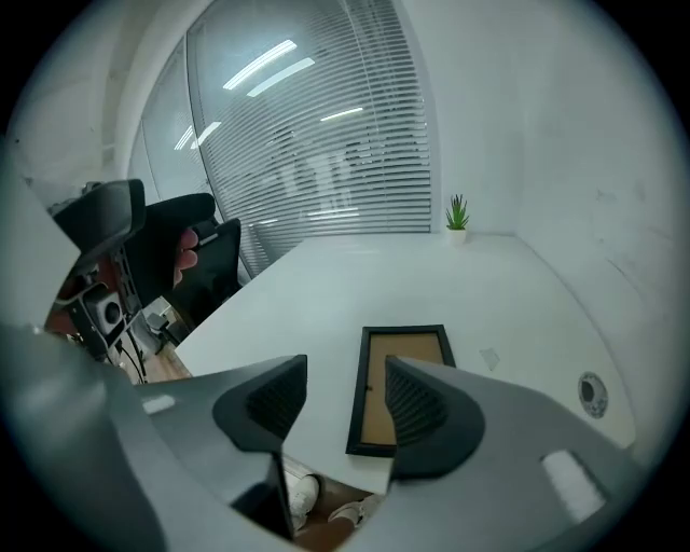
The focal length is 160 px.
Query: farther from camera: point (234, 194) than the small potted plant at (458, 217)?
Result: Yes
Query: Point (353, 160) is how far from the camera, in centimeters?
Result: It's 52.2 cm away.
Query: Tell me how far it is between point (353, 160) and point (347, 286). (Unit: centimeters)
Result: Close to 47.0 cm.
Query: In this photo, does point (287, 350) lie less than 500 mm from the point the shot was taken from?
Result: Yes
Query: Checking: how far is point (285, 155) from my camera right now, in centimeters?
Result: Roughly 57.2 cm.
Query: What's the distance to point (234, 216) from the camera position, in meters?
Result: Approximately 0.834 m.
